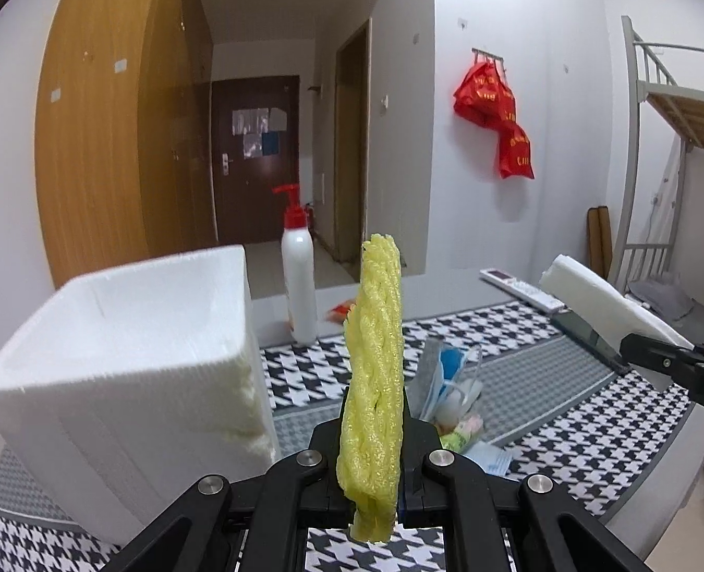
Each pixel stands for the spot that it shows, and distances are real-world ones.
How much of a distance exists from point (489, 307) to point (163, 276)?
477 millimetres

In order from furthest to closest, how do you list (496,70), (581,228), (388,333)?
(581,228) → (496,70) → (388,333)

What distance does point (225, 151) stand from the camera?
3.316 metres

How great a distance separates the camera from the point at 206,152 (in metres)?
3.100

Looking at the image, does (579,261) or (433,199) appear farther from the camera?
(579,261)

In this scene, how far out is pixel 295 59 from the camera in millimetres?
3125

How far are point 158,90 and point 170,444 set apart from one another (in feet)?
5.878

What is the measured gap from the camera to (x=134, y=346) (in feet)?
0.811

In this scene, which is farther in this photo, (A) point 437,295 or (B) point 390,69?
(B) point 390,69

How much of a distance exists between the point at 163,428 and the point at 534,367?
0.396 metres

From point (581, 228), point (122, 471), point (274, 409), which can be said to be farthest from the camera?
point (581, 228)

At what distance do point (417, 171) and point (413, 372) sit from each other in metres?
1.321

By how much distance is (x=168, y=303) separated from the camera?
246 mm

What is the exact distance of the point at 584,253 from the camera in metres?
1.914

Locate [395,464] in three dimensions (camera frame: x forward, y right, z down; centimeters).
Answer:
(6.7, 1.0, 4.2)

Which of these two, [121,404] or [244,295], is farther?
[244,295]

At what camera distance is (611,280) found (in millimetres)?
1110

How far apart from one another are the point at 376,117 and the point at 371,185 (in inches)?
18.28

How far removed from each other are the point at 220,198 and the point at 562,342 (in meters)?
3.798

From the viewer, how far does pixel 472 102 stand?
46.00 inches

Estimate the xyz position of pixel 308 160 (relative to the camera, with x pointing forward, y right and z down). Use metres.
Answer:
(3.666, -0.539, -1.526)

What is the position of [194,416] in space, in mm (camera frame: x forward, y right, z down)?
(119, -69, 54)

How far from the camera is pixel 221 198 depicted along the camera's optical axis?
11.502 feet
